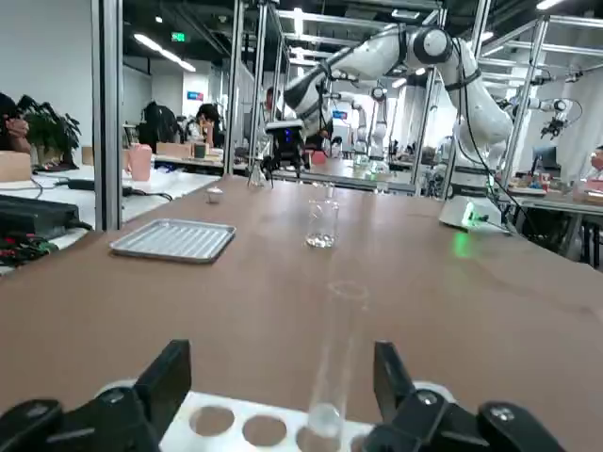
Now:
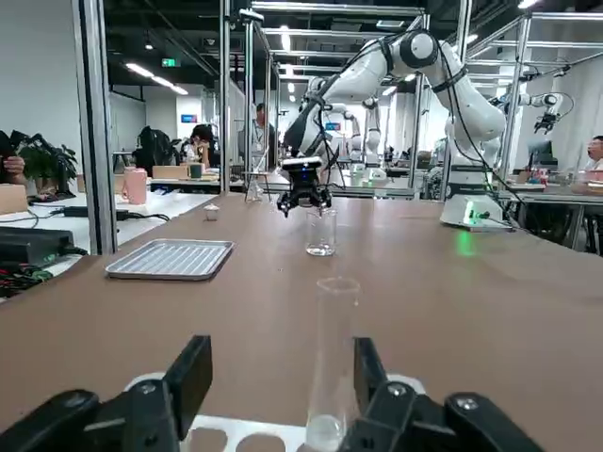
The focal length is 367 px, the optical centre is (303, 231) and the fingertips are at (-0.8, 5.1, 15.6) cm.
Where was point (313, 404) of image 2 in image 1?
[317, 394]
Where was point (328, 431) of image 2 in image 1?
[327, 416]
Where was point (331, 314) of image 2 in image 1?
[338, 316]
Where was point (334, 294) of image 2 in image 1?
[344, 298]
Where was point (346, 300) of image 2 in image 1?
[355, 305]
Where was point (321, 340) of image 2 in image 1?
[329, 338]
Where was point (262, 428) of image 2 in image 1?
[265, 411]
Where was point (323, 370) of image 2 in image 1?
[329, 365]
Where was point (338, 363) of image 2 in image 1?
[342, 356]
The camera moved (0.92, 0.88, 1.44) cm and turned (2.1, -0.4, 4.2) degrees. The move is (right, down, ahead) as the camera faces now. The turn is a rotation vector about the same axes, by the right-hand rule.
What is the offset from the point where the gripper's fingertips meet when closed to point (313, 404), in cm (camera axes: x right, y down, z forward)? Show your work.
Match in image 1: (317, 394)
Lens distortion: small
Without the rotation = (317, 394) rotated by (-2.1, 0.4, -4.2) degrees = (332, 409)
Shift in x = 332 - 313 = 19 px
Pixels from centre = 332 - 303 = 29 px
Depth = (focal length * move right - pixels from centre * move ahead) / shift = (367 * 0.92 - 29 * 1.44) / 19 = (337.64 - 41.76) / 19 = 295.88 / 19 = 15.6 cm
Right of the camera = (x - centre x) * depth / focal length = (313 - 303) * 15.6 / 367 = 0.4 cm
Down from the camera = (y - centre y) * depth / focal length = (404 - 231) * 15.6 / 367 = 7.4 cm
Offset = (right, down, depth) - fingertips = (0.4, 7.4, 15.6) - (-0.8, 5.1, 15.6) = (1.2, 2.3, 0.0) cm
Would the fingertips close on that exact spot? no
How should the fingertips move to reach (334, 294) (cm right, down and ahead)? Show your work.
Match in image 1: (344, 298)
Lens distortion: small
Without the rotation = (344, 298) rotated by (-2.1, 0.4, -4.2) degrees = (352, 309)
Shift in x = 352 - 334 = 18 px
Pixels from centre = 352 - 303 = 49 px
Depth = (focal length * move right - pixels from centre * move ahead) / shift = (367 * 0.92 - 49 * 1.44) / 18 = (337.64 - 70.56) / 18 = 267.08 / 18 = 14.8 cm
Right of the camera = (x - centre x) * depth / focal length = (334 - 303) * 14.8 / 367 = 1.3 cm
Down from the camera = (y - centre y) * depth / focal length = (294 - 231) * 14.8 / 367 = 2.5 cm
Offset = (right, down, depth) - fingertips = (1.3, 2.5, 14.8) - (-0.8, 5.1, 15.6) = (2.1, -2.6, -0.8) cm
Would the fingertips close on that exact spot? no
